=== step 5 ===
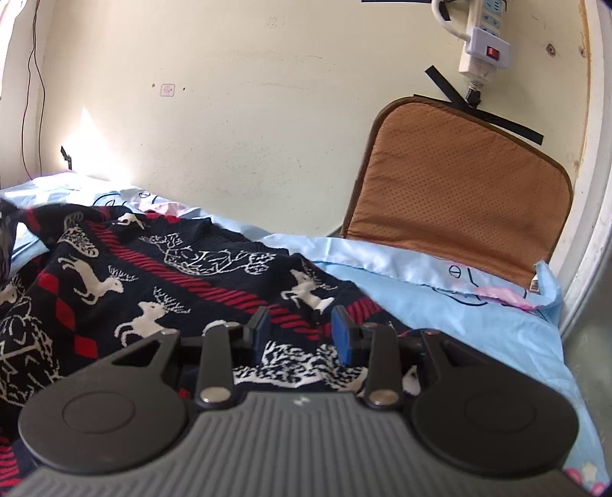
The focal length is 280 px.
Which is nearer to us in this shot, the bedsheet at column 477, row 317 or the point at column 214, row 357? the point at column 214, row 357
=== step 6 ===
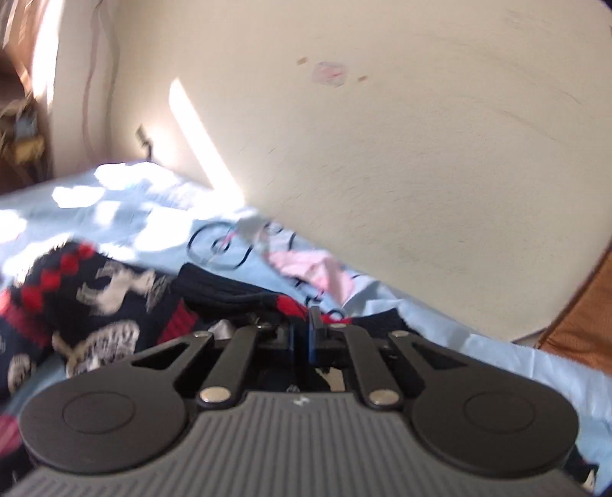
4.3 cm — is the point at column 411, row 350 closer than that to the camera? no
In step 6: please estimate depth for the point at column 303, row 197 about 35.5 cm
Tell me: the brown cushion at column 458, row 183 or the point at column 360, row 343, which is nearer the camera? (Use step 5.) the point at column 360, row 343
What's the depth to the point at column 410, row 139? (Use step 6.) about 26.2 cm
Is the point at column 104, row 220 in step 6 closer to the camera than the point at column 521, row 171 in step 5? no
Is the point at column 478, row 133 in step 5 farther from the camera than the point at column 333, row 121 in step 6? no
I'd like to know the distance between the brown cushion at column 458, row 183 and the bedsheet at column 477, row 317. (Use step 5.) about 13.3 cm
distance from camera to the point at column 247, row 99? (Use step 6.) about 33.6 cm
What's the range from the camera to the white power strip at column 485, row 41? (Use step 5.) about 20.4 cm
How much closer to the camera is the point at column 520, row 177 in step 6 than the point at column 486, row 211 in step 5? 3.9 cm
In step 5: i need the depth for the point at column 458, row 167 about 24.7 cm
